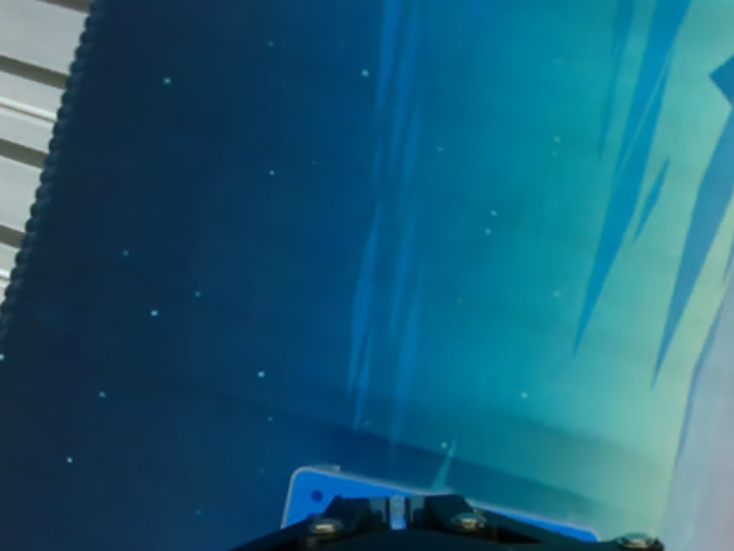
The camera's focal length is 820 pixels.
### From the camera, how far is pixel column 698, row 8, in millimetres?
359

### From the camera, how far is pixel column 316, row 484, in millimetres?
326

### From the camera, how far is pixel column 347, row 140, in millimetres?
381

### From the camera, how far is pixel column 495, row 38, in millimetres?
374

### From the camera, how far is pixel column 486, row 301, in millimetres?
359

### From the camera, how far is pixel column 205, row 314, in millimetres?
383

